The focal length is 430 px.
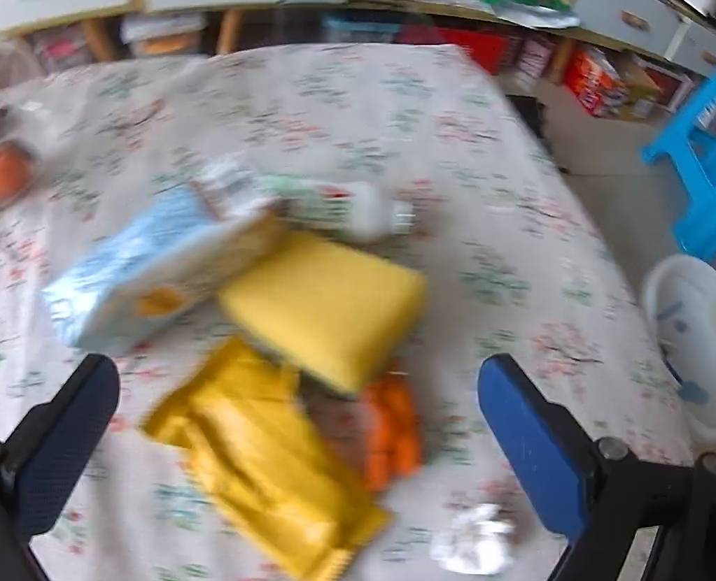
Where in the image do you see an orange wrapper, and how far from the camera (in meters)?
(392,432), 0.200 meters

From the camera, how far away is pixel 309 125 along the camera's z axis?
1.016 ft

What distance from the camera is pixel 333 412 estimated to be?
217 millimetres

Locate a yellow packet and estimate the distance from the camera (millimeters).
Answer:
[271,470], 181 millimeters

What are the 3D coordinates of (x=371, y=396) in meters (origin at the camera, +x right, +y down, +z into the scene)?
(0.007, 0.052, 0.206)

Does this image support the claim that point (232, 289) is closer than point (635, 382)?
Yes

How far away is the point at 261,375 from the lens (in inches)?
8.26

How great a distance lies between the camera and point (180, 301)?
0.658 feet

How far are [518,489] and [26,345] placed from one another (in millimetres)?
285

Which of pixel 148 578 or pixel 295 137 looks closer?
pixel 148 578

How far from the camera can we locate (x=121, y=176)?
0.254m

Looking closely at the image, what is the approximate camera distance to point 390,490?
20.3cm

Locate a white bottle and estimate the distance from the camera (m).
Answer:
(348,208), 0.239 m

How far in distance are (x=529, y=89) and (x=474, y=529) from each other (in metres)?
1.092

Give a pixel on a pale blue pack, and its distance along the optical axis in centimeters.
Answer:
(145,282), 17.1 centimeters

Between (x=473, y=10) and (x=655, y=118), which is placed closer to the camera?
(x=473, y=10)

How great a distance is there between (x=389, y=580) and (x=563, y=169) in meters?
0.892

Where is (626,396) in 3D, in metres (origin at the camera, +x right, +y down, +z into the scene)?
(0.187, 0.077, 0.250)

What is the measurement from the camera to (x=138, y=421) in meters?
0.191

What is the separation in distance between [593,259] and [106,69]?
43.8cm

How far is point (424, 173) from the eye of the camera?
30.6cm

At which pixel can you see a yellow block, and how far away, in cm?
(324, 313), 18.4 cm

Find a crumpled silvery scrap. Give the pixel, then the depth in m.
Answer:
(474, 538), 0.185 m
